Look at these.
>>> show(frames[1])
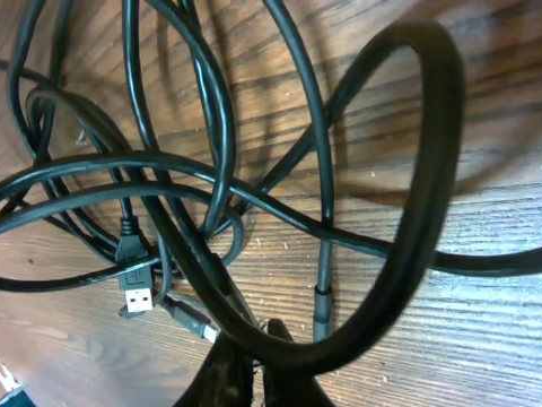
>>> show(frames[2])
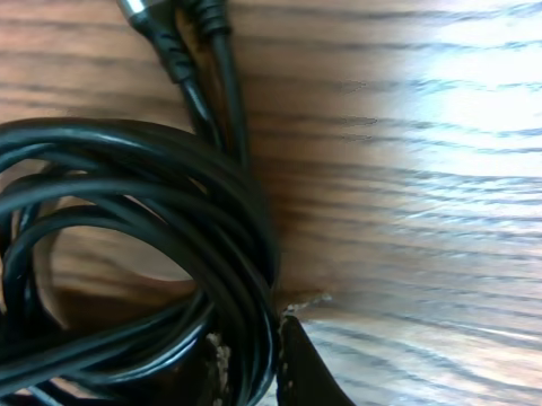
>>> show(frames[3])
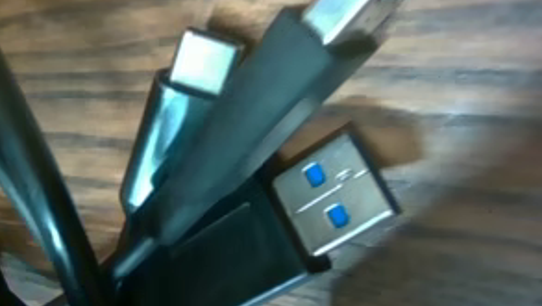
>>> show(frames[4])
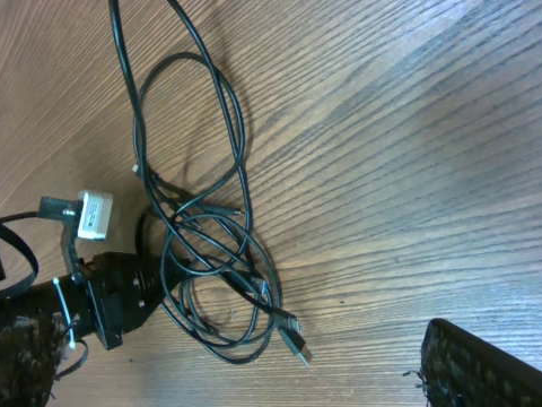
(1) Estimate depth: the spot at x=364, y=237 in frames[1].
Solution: approximately 5 inches
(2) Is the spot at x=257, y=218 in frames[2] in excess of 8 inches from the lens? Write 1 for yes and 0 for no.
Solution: 0
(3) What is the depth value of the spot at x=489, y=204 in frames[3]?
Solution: approximately 3 inches
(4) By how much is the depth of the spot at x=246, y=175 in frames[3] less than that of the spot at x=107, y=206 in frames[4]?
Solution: 9 inches
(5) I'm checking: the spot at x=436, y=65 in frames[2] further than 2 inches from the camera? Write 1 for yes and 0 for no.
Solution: 1
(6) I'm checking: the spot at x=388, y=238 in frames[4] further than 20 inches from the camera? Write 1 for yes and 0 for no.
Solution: 0
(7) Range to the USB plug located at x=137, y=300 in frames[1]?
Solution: approximately 7 inches
